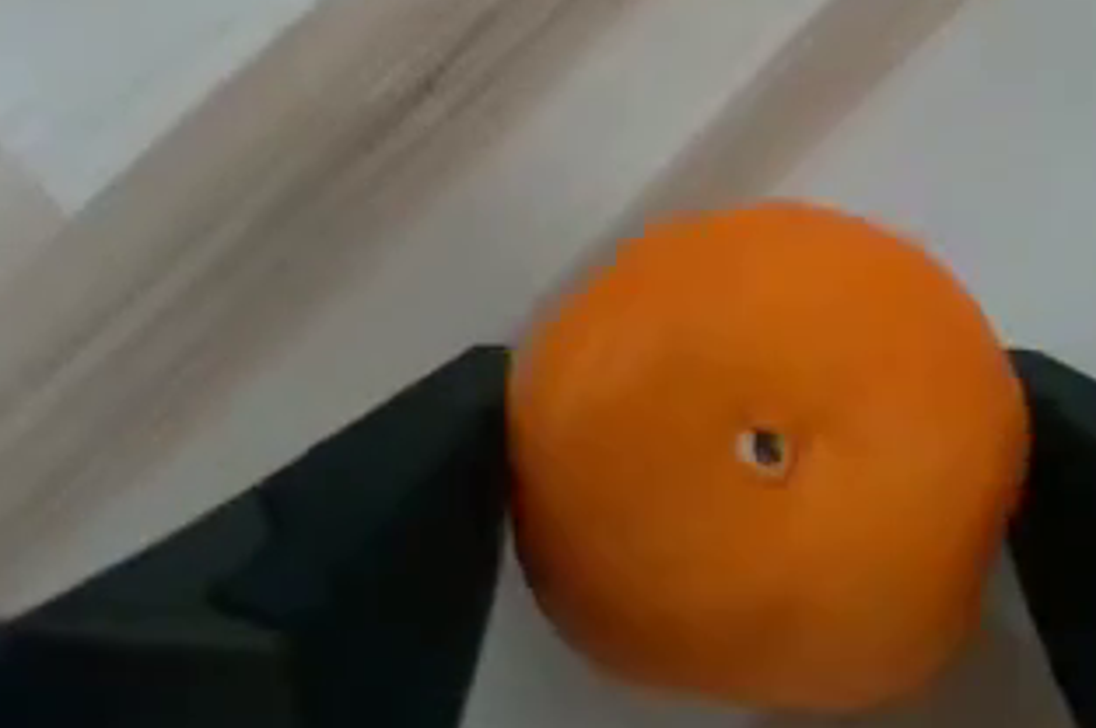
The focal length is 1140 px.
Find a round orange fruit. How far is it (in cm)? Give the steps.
Position in the image: (765, 404)
Edge pixels: (510, 397), (1013, 506)
Span in the image = √((1013 − 510)² + (506 − 397)²) = 515 px
True span ≈ 3.8 cm
Distance from the camera = focal length × true span ÷ span in the image = 1140 × 3.8 ÷ 515 = 8.4 cm
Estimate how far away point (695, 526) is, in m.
0.08
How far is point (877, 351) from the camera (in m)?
0.08
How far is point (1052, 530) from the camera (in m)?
0.09
